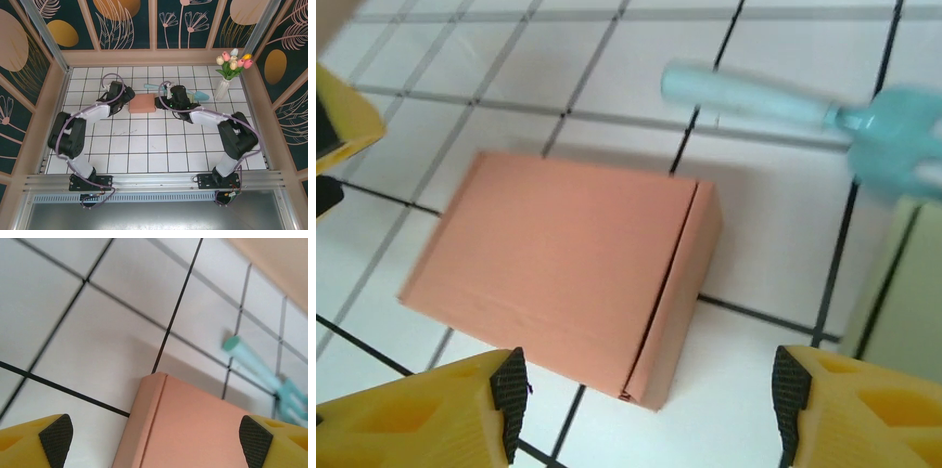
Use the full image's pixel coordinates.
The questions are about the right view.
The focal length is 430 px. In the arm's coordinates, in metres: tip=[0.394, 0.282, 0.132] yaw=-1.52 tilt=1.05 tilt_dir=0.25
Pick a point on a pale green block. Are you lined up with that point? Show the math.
Pale green block: pixel (934, 285)
Where the gripper would land, going straight down: (737, 421)
Error right in the image ≈ 0.080 m
Error up in the image ≈ 0.036 m
Image right, in the arm's axes = (cos(yaw), sin(yaw)) = (cos(-1.52), sin(-1.52)) = (0.051, -0.999)
Image up, in the arm's axes = (-sin(yaw), cos(yaw)) = (0.999, 0.051)
Move = error right · image right + error up · image up = 0.080 · (0.051, -0.999) + 0.036 · (0.999, 0.051) = (0.040, -0.078) m
Goal = tip + move = (0.394, 0.282) + (0.040, -0.078) = (0.434, 0.204) m
Distance to move = √(0.040² + (-0.078)²) = 0.088 m
Lined up (within 0.02 m)? 0.088 ≥ 0.02, so no
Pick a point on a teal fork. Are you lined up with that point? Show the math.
Teal fork: pixel (813, 116)
Where the gripper would land, going straight down: (737, 421)
Error right in the image ≈ 0.061 m
Error up in the image ≈ 0.140 m
Image right, in the arm's axes = (cos(yaw), sin(yaw)) = (cos(-1.52), sin(-1.52)) = (0.051, -0.999)
Image up, in the arm's axes = (-sin(yaw), cos(yaw)) = (0.999, 0.051)
Move = error right · image right + error up · image up = 0.061 · (0.051, -0.999) + 0.140 · (0.999, 0.051) = (0.143, -0.054) m
Goal = tip + move = (0.394, 0.282) + (0.143, -0.054) = (0.537, 0.228) m
Distance to move = √(0.143² + (-0.054)²) = 0.153 m
Lined up (within 0.02 m)? 0.153 ≥ 0.02, so no
